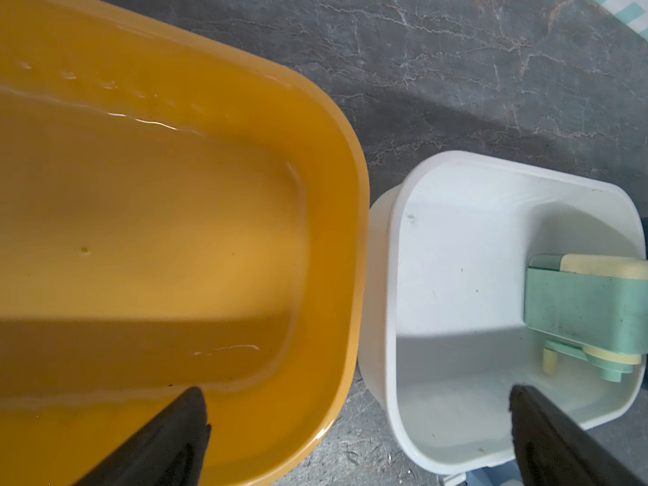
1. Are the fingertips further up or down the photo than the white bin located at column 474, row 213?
down
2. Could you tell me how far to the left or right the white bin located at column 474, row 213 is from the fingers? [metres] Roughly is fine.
right: 0.10 m
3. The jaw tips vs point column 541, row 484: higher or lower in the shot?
higher
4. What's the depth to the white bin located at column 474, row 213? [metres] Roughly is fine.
0.26 m
